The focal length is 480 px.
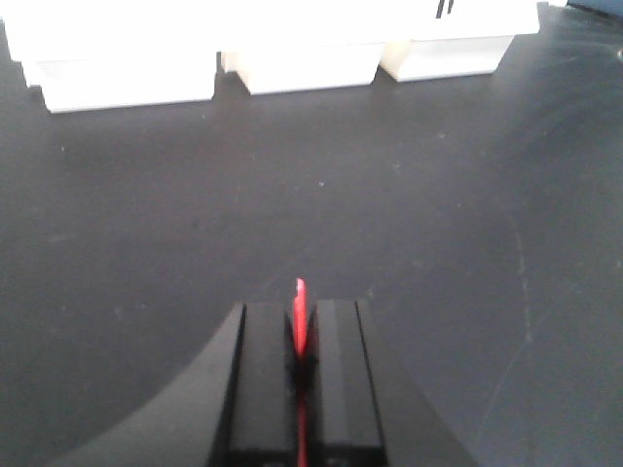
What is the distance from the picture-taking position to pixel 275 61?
41.3 cm

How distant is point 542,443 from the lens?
0.719ft

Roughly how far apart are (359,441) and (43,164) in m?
0.33

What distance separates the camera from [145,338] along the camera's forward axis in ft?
0.78

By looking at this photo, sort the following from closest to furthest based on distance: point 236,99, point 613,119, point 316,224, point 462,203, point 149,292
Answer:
point 149,292
point 316,224
point 462,203
point 236,99
point 613,119

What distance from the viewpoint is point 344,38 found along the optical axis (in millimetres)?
412

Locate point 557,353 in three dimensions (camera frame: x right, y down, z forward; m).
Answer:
(0.138, 0.076, 0.258)

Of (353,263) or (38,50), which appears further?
(38,50)

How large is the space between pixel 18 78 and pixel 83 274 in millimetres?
246

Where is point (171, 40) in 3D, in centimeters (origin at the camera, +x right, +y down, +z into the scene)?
(-9.4, -12.7, 35.6)

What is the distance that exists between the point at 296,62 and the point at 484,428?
0.32 metres

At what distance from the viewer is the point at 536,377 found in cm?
24.6

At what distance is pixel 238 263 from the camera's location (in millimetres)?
283

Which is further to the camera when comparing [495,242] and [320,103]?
[320,103]

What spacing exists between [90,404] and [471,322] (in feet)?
0.65

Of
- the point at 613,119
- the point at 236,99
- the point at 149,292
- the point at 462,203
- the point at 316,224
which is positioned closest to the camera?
the point at 149,292

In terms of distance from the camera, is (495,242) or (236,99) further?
(236,99)

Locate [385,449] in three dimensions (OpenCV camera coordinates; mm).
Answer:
(12, 32, 66)

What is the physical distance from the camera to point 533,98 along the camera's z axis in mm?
504

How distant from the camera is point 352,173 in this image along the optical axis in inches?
14.39

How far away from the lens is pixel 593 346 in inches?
10.39

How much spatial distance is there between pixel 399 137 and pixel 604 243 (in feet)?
0.56

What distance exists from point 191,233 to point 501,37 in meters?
0.39
